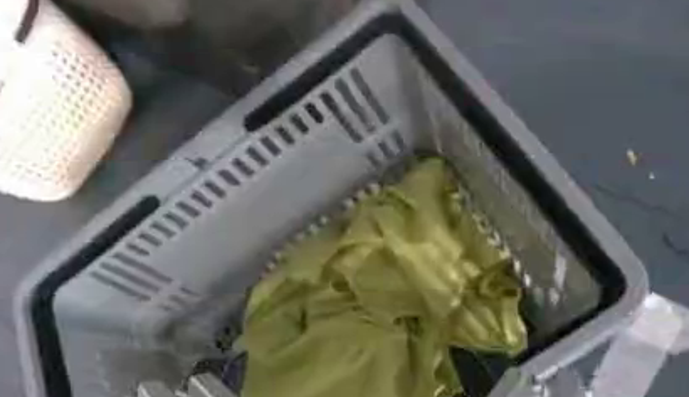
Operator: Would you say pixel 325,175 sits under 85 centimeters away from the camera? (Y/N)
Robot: Y
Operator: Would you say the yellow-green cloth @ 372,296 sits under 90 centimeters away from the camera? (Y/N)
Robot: Y
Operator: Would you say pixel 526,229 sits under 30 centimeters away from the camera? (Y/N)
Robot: N
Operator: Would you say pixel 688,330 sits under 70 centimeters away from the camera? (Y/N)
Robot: Y
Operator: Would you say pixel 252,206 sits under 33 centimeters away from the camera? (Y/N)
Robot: N
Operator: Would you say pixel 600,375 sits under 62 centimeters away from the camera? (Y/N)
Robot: Y
